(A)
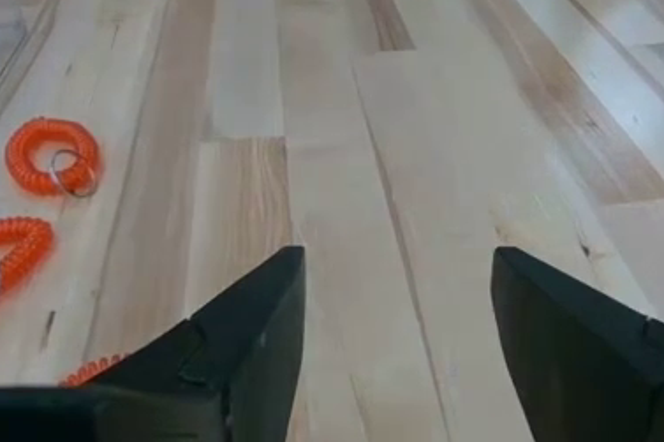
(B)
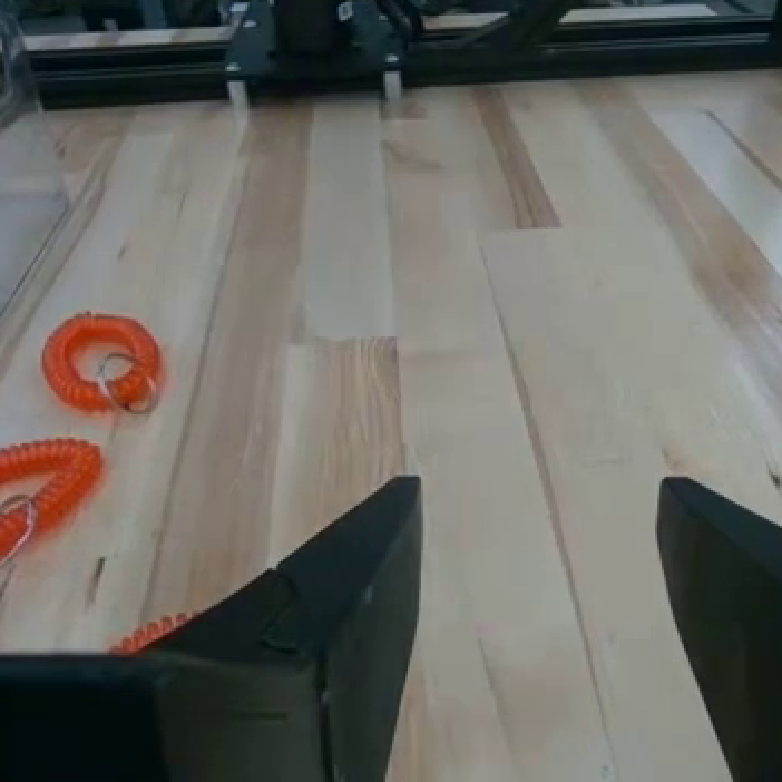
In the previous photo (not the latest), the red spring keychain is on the left.
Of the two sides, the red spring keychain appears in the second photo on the left.
